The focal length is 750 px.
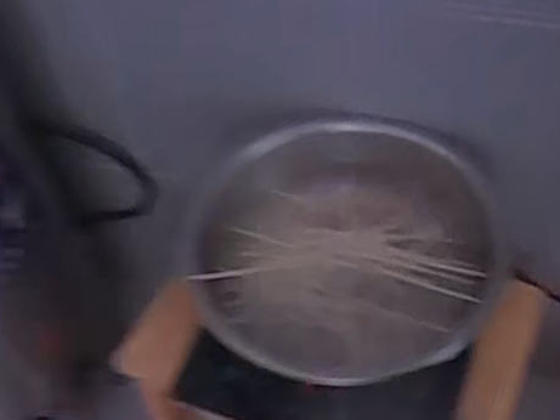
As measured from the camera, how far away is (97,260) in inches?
63.45

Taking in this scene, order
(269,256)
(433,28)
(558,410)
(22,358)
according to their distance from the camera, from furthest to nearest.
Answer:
(558,410) → (22,358) → (269,256) → (433,28)

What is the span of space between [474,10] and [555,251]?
47.0 cm

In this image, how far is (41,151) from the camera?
1345 mm

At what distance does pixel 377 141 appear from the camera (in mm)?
1103

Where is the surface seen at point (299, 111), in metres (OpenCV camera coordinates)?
(0.042, -0.215, 1.623)

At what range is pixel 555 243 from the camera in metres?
1.15

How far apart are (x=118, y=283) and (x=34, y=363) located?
49.3 centimetres

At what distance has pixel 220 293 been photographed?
98.9 cm

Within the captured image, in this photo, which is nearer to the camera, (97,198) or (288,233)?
(288,233)

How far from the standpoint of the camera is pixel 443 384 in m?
0.93

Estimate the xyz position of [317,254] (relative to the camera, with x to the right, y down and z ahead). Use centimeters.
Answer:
(5.2, 6.1, 103.7)

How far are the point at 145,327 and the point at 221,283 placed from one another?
0.17 metres

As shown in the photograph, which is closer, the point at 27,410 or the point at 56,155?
the point at 27,410

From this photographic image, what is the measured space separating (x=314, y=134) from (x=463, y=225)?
251 mm

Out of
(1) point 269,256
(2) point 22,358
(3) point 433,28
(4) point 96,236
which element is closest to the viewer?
(3) point 433,28

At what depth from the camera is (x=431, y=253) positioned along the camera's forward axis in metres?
1.02

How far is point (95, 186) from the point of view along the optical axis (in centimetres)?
146.4

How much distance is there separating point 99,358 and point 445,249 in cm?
63.9

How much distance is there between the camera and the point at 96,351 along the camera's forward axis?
1.26m

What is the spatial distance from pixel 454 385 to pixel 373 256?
0.658ft

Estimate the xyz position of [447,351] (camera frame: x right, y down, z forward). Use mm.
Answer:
(186, 157, 828)

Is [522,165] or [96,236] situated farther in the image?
[96,236]
